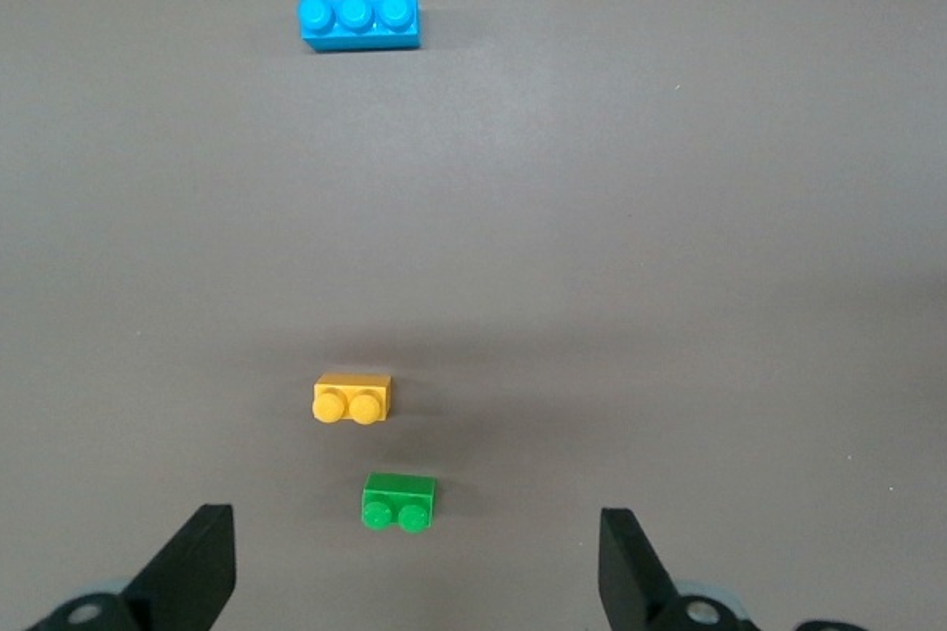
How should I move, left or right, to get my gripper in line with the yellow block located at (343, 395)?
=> Left
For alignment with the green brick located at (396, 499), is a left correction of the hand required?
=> Yes
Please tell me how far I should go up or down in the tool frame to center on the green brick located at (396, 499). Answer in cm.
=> Down by 15.8cm
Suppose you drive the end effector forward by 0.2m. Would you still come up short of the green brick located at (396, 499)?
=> Yes
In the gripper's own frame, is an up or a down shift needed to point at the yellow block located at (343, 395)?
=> Down
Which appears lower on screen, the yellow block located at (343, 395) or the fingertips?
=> The fingertips
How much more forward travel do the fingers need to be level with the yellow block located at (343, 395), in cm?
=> 36.4cm
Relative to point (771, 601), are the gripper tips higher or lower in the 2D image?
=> Higher
